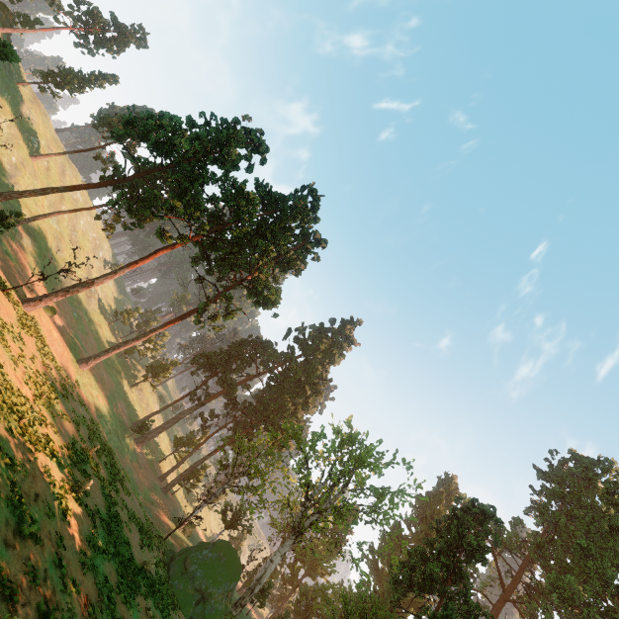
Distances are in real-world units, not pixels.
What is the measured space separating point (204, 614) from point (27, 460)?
21.1 meters

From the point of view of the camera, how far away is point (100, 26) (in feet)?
185

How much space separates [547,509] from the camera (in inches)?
1741

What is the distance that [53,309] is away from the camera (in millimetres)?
34636

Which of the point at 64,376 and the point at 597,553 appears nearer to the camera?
the point at 64,376

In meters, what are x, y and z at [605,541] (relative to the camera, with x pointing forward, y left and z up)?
(40.44, -37.58, -29.40)

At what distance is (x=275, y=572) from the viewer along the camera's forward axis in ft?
176

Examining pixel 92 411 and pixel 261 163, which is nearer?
pixel 92 411

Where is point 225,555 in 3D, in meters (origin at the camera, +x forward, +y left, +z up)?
(29.71, 7.82, -22.91)

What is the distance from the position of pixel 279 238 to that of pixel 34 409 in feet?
100.0

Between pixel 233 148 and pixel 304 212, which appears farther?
pixel 304 212

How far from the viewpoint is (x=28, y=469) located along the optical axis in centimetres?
1258

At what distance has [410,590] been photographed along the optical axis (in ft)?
102

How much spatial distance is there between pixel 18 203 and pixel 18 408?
42209 mm

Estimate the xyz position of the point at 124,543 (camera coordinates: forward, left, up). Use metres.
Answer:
(18.31, 10.69, -13.44)

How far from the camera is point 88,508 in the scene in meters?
16.0

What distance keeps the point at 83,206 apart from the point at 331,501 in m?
74.7

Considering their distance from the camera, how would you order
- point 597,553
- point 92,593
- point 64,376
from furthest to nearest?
point 597,553 → point 64,376 → point 92,593

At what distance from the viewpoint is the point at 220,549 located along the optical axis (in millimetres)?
29756

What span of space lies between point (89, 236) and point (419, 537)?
8615 cm

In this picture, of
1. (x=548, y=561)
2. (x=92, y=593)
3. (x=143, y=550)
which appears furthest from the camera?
(x=548, y=561)

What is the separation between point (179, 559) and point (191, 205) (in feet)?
107

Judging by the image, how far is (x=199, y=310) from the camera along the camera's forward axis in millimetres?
36368
